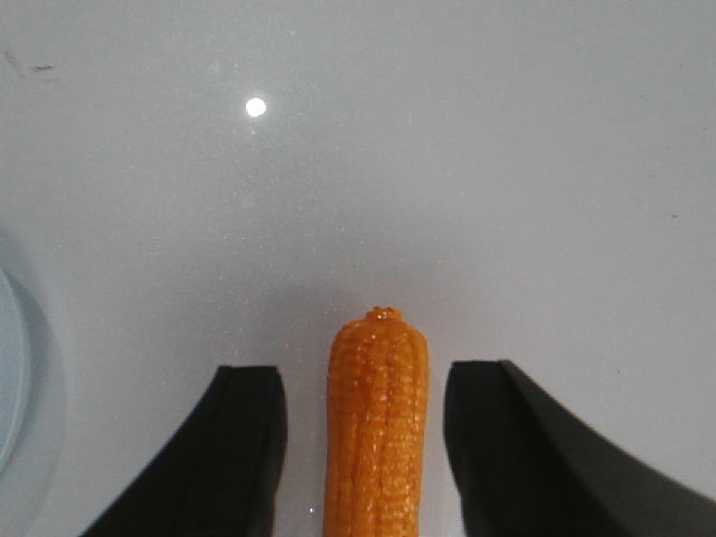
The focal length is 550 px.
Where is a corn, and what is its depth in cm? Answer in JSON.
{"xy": [378, 374], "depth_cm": 22.2}
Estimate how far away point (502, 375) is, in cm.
10.5
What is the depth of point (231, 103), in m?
0.30
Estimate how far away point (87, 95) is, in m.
0.31
